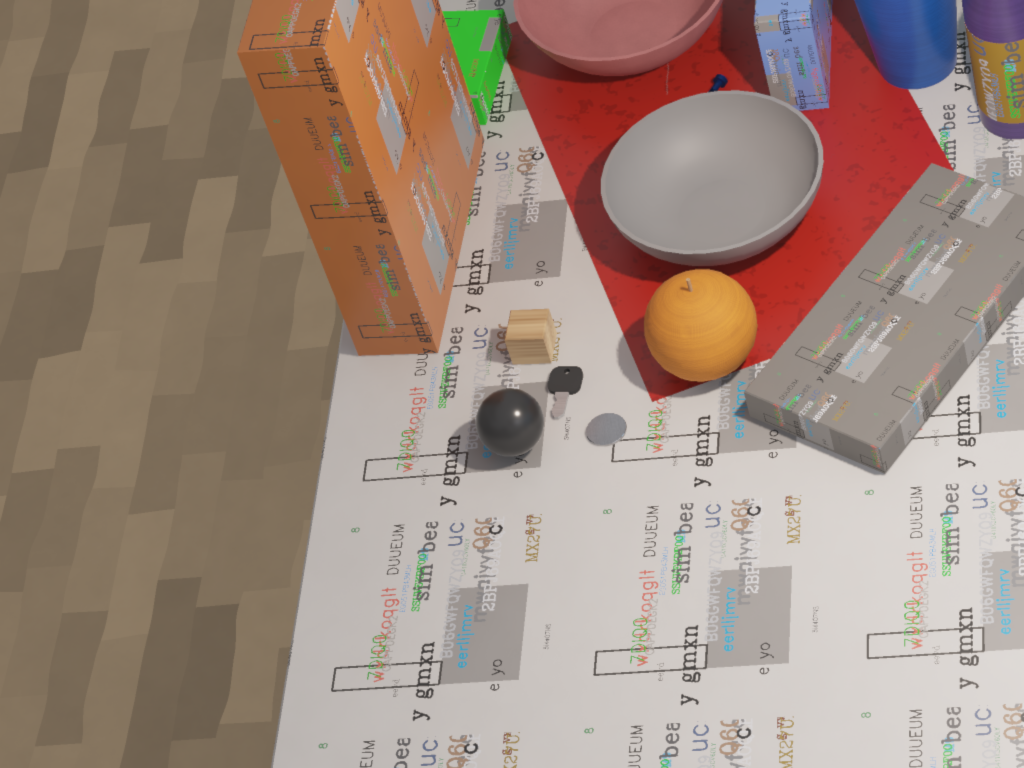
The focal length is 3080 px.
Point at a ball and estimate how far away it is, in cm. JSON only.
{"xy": [509, 422], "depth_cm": 189.7}
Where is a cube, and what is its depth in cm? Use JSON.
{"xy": [530, 336], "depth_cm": 195.6}
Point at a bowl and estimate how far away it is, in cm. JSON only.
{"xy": [713, 177], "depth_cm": 204.1}
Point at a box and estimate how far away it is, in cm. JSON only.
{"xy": [899, 321], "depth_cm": 189.5}
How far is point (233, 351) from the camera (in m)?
3.303
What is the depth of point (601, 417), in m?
1.930
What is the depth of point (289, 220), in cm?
341.5
